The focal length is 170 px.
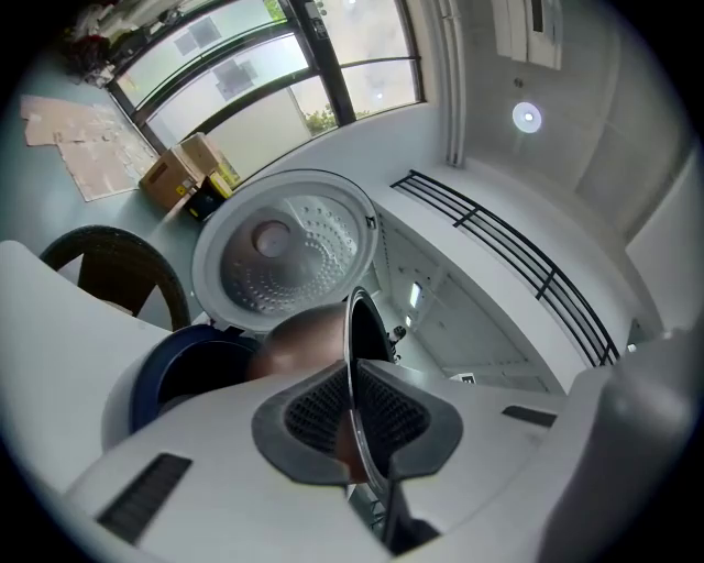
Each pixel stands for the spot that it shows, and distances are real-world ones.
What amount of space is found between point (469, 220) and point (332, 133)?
2.993 m

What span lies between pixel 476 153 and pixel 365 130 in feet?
9.705

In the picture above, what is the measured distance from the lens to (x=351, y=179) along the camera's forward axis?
328.9 cm

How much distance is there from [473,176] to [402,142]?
194.4 cm

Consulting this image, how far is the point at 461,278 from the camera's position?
7.447ft

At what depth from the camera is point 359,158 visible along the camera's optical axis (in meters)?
3.027

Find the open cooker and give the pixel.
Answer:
[182,368]

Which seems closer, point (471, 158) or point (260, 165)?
point (260, 165)

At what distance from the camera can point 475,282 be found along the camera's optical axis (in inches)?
79.40

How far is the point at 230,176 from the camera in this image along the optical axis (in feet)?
7.334

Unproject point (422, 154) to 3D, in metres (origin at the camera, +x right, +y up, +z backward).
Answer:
(1.846, 3.315, -3.649)

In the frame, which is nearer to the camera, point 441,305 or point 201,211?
point 201,211

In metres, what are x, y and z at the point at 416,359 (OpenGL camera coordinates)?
(2.609, -3.299, -6.310)

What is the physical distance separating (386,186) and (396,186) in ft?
1.407

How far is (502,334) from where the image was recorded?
219.3 centimetres

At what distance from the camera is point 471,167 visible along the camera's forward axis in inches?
130.08

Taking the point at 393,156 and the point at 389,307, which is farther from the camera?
the point at 389,307

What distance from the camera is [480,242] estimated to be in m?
2.482
